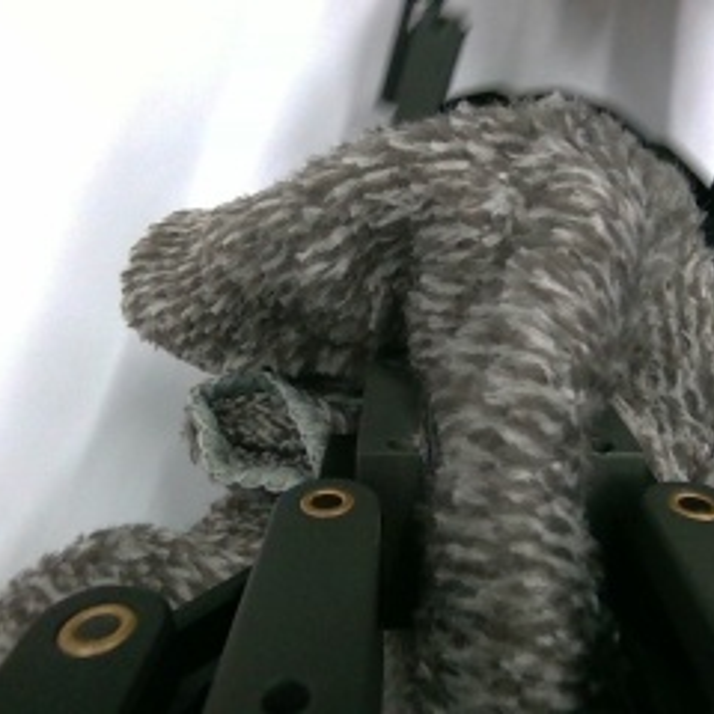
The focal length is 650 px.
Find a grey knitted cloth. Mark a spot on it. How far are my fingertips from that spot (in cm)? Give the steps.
Where the fingertips would meet: pixel (468, 400), depth ≈ 11.4 cm
Grey knitted cloth: pixel (486, 230), depth ≈ 8.0 cm
Ahead = object depth - fingertip depth = 8.0 - 11.4 = -3.4 cm
Right of the fingertips ≈ -0.1 cm
Down from the fingertips ≈ -2.3 cm
Distance = √(ahead² + right² + down²) = √((-3.4)² + (-0.1)² + (-2.3)²) = 4.1 cm
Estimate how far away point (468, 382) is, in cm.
7.5
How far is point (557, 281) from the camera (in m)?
0.076
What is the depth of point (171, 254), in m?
0.094
